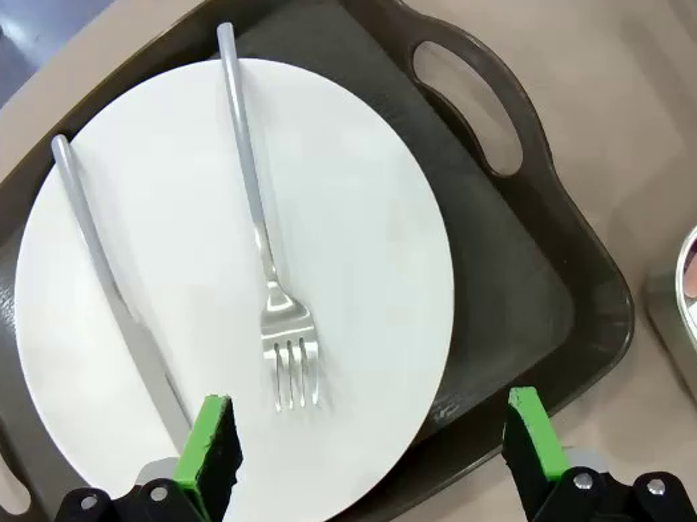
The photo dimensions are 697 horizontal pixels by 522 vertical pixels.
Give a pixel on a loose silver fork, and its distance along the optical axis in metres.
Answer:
[270, 290], 0.232 metres

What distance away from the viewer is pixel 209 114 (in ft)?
0.807

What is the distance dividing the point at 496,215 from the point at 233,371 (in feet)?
0.509

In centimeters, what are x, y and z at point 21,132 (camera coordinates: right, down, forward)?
(-24.2, -9.6, 29.2)

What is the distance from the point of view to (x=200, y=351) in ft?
0.784

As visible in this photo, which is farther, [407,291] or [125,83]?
[125,83]

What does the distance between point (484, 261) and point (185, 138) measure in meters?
0.171

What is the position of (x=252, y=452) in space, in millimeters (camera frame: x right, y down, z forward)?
(-49, 95, 225)

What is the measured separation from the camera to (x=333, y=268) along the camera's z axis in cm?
22.9

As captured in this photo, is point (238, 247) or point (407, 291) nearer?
point (407, 291)

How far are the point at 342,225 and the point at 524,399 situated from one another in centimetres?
12.9

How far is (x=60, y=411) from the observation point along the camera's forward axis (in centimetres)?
23.7

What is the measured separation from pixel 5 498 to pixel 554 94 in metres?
0.454

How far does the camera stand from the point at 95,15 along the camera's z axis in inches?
51.20

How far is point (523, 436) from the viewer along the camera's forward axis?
0.114m

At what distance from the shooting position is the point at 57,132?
0.824 ft

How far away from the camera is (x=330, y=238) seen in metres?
0.230

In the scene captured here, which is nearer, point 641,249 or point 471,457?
point 471,457
